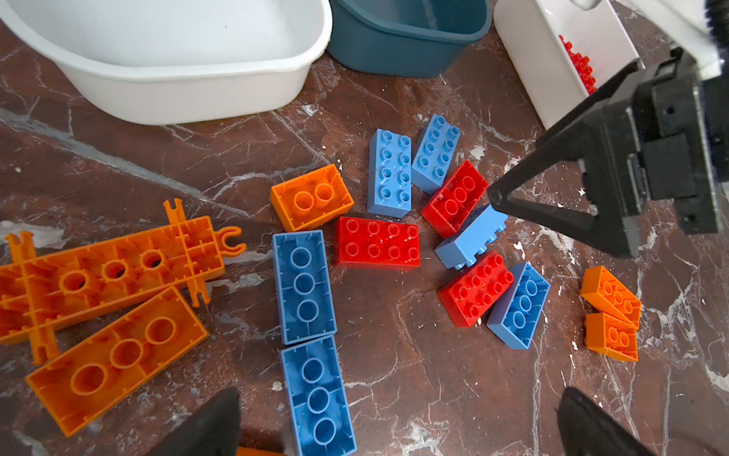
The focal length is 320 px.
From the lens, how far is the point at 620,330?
302mm

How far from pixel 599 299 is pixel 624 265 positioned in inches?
3.86

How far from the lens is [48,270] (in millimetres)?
178

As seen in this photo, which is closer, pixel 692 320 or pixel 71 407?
pixel 71 407

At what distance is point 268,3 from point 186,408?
0.286 meters

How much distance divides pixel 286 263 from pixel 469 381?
0.169m

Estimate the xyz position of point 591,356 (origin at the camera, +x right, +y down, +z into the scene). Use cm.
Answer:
(22.9, 12.1, 29.9)

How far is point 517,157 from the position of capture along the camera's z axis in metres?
0.343

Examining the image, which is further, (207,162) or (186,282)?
(207,162)

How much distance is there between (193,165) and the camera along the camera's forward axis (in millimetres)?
229

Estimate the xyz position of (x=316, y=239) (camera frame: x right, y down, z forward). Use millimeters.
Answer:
(-31, 8, 223)

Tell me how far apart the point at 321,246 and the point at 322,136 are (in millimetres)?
96

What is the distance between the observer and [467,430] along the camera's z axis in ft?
0.782

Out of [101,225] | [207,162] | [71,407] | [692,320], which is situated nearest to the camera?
[71,407]

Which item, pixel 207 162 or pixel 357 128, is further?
pixel 357 128

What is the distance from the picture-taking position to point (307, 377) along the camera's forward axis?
19.6 centimetres

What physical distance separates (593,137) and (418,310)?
0.556 ft

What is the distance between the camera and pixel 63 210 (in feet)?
0.657

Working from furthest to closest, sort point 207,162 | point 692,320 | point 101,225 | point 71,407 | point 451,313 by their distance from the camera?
1. point 692,320
2. point 451,313
3. point 207,162
4. point 101,225
5. point 71,407

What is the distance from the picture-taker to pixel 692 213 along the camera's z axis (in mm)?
122

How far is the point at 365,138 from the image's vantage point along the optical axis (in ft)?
0.925

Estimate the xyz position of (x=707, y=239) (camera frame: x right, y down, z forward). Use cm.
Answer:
(53.3, 1.7, 43.8)

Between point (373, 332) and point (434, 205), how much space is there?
111 millimetres
